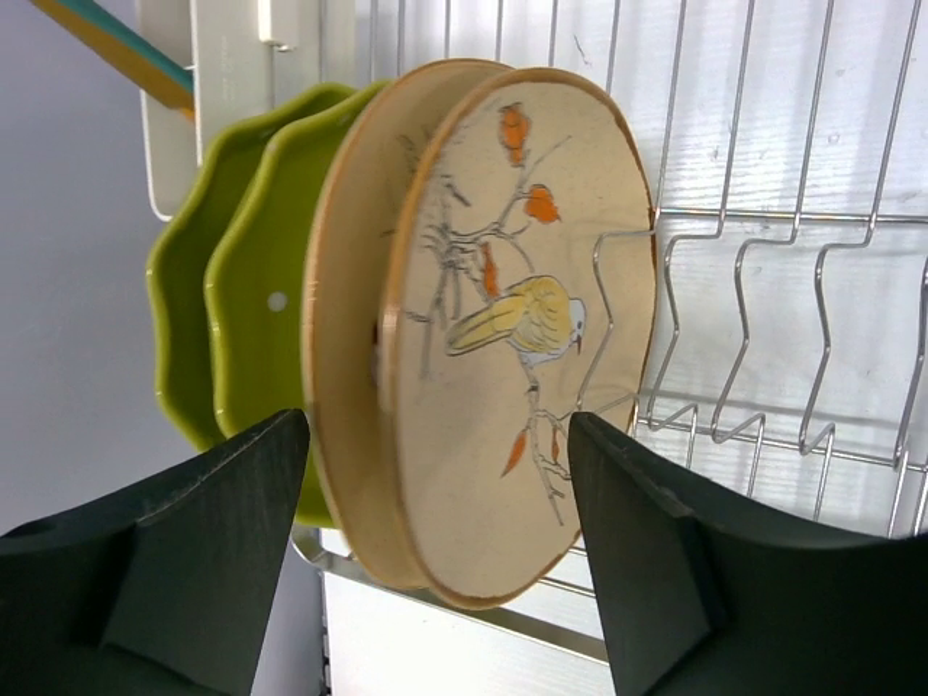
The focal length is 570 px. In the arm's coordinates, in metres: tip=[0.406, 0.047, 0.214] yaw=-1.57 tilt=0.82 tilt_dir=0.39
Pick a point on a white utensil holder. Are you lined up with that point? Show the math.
White utensil holder: pixel (219, 87)
Spot straight below the gripper: (517, 377)
Gap right in the picture ≈ -0.123 m
Gap up in the picture ≈ 0.114 m
Picture right, in the arm's axes = (cos(yaw), sin(yaw)) = (cos(-1.57), sin(-1.57)) = (0.001, -1.000)
Picture up, in the arm's axes = (-sin(yaw), cos(yaw)) = (1.000, 0.001)
Move = gap right × picture right + gap up × picture up = -0.123 × (0.001, -1.000) + 0.114 × (1.000, 0.001) = (0.114, 0.123) m
New position = tip + move = (0.406, 0.047) + (0.114, 0.123) = (0.520, 0.170) m
Distance to move = √(0.114² + 0.123²) = 0.168 m
Lined up (within 0.02 m)? 0.168 ≥ 0.02, so no
